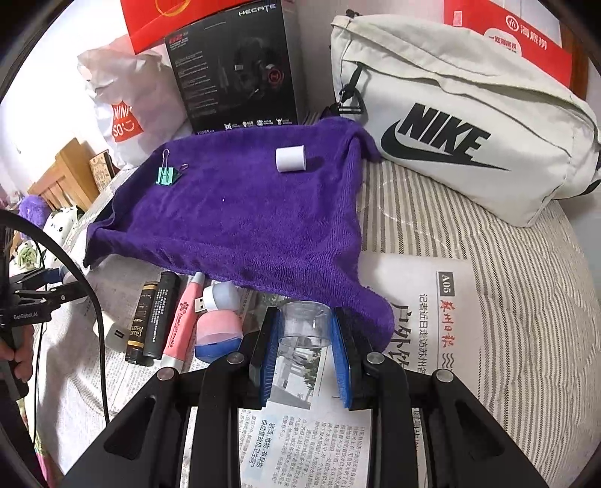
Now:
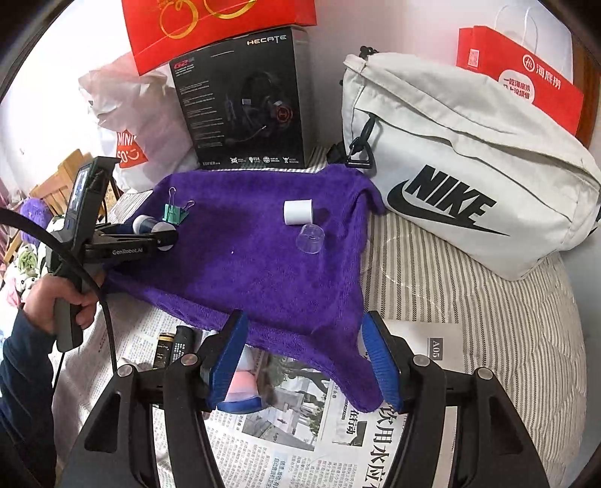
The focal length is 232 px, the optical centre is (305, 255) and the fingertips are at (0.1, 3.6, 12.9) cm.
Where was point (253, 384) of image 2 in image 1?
[237, 326]
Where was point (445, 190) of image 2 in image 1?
[438, 126]
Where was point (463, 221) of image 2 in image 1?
[460, 158]
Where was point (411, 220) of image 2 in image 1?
[407, 166]
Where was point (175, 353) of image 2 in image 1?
[157, 299]
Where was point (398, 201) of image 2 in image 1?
[391, 144]
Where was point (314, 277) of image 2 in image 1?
[308, 215]
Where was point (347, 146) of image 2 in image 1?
[337, 94]
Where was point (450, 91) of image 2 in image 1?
[434, 41]
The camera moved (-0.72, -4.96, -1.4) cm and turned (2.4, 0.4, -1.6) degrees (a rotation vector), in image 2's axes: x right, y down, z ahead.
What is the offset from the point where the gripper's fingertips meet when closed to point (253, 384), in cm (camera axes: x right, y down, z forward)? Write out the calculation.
Same point in image 1: (237, 326)
Lens distortion: too large to triangulate
Depth by eye ≈ 15.8 cm
Right of the camera ≈ -4.1 cm
Down from the camera ≈ 10.1 cm
Offset = (right, down, depth) − fingertips = (-4.1, 10.1, 15.8) − (0.1, 3.6, 12.9) = (-4.2, 6.5, 2.9) cm
Is that point where the fingertips would close? no
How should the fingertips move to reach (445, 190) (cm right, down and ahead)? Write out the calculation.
Same point in image 1: (438, 126)
Lens distortion: too large to triangulate
Depth by eye ≈ 19.3 cm
Right of the camera ≈ 13.9 cm
Down from the camera ≈ -6.4 cm
Offset = (right, down, depth) − fingertips = (13.9, -6.4, 19.3) − (0.1, 3.6, 12.9) = (13.8, -10.0, 6.4) cm
Is that point where the fingertips would close? no
